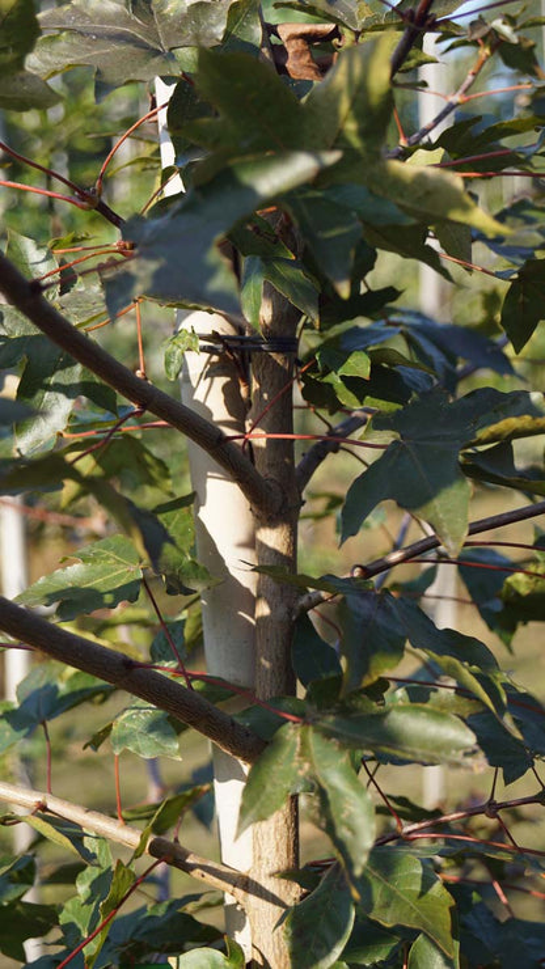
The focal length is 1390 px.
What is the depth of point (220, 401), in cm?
99.9
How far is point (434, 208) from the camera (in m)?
0.715
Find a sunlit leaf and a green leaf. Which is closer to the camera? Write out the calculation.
Sunlit leaf: pixel (341, 800), depth ≈ 75.5 cm
Green leaf: pixel (201, 228), depth ≈ 67.2 cm
Compare the depths: 67.2 < 75.5
Closer to the camera: green leaf
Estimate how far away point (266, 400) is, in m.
0.972
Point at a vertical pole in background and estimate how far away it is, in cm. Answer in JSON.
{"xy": [222, 550], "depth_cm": 99.1}
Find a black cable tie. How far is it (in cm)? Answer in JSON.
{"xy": [249, 345], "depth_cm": 97.1}
